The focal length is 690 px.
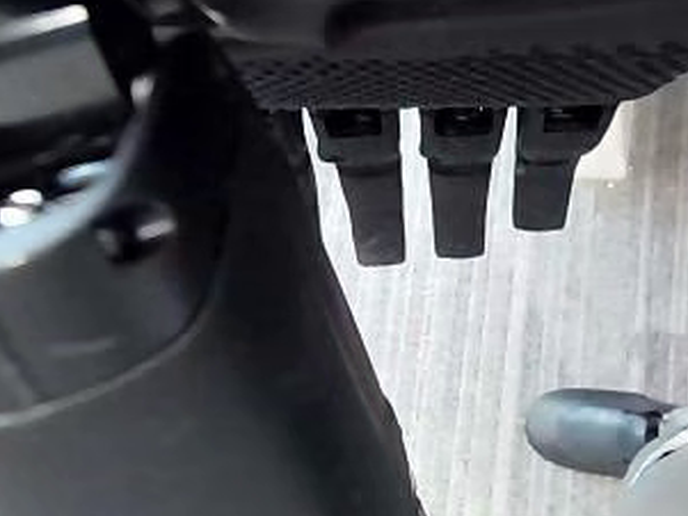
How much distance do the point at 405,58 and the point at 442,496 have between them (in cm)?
64.5

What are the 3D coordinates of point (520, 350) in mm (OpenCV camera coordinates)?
(167, 88, 643)

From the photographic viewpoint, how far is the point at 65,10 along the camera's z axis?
0.176ft

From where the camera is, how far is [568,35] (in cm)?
6.6

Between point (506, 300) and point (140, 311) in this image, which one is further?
point (506, 300)

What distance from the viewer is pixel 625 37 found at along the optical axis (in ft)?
0.215

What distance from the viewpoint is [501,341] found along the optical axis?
2.139 ft

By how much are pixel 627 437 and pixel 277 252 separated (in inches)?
20.01

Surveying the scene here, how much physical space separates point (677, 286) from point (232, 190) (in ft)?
1.994

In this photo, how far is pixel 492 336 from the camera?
657mm

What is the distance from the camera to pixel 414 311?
2.296 feet

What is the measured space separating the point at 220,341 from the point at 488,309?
621 millimetres

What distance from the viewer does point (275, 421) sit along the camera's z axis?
2.72 inches

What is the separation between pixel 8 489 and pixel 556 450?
1.901 ft

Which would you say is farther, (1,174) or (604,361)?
(604,361)

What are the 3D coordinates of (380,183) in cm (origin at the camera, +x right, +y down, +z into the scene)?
(0.8, -1.6, 14.7)

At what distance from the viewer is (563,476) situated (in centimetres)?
61.2

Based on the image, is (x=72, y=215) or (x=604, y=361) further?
(x=604, y=361)

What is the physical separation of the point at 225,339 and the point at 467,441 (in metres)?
0.631

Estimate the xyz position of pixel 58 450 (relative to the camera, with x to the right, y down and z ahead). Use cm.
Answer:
(-2.3, 1.6, 6.2)

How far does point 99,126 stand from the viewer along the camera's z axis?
57mm
